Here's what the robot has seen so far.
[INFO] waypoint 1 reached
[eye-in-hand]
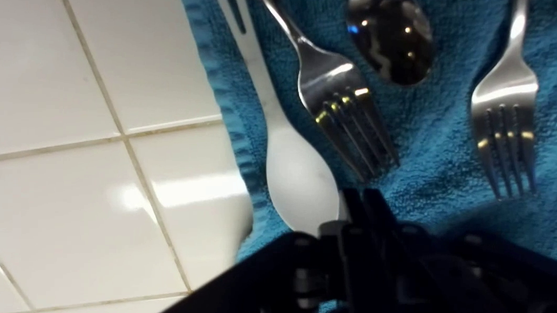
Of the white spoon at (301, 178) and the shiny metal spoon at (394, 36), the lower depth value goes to the shiny metal spoon.
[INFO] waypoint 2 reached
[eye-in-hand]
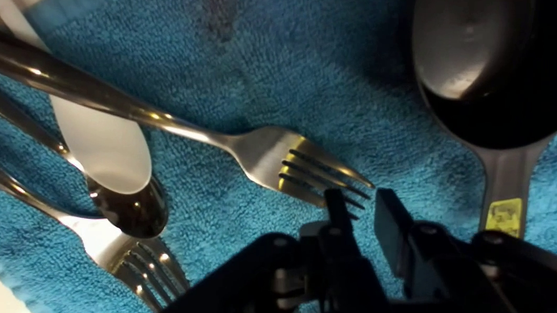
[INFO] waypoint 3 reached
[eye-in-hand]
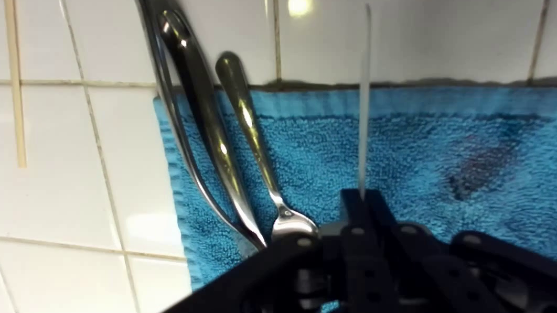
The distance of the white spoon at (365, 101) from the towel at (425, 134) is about 0.031 m.
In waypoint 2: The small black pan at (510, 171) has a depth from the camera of 0.152 m.
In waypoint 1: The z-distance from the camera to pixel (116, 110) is 0.192 m.
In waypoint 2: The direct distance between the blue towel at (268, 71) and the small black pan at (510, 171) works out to 0.109 m.
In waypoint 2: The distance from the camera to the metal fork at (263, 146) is 0.173 m.
